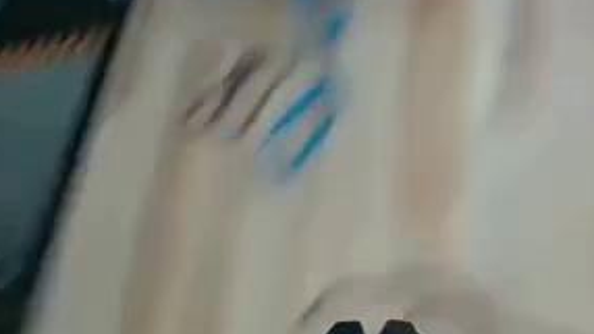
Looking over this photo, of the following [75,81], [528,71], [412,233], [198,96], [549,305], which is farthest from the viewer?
[75,81]

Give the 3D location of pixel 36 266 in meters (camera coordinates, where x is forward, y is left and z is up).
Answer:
(0.465, 0.179, -0.069)

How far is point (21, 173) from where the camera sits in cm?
52.5

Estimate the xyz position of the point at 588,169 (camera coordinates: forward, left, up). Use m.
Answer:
(0.351, -0.153, -0.001)

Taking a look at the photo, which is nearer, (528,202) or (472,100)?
(528,202)

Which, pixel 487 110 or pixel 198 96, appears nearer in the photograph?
pixel 487 110

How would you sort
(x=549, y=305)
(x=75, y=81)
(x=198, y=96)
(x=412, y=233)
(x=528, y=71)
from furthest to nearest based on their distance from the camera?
1. (x=75, y=81)
2. (x=198, y=96)
3. (x=528, y=71)
4. (x=412, y=233)
5. (x=549, y=305)

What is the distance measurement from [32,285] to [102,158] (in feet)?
0.33

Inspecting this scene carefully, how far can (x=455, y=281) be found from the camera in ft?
1.14

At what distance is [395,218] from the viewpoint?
1.243ft

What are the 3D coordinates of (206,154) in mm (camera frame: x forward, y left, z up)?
(459, 60, 8)

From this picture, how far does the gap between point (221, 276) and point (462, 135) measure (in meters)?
0.16

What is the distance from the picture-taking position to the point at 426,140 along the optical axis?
1.308ft

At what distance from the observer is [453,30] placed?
434 millimetres

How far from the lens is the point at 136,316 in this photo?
412mm

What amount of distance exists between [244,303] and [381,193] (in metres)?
0.10

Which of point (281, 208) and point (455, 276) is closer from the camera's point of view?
point (455, 276)

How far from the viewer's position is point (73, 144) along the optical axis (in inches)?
20.27

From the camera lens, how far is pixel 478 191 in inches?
14.48

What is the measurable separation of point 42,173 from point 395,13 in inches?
11.12

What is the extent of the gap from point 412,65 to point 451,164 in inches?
3.18

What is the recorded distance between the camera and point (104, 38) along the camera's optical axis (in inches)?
22.40

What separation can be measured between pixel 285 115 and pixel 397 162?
0.295 ft
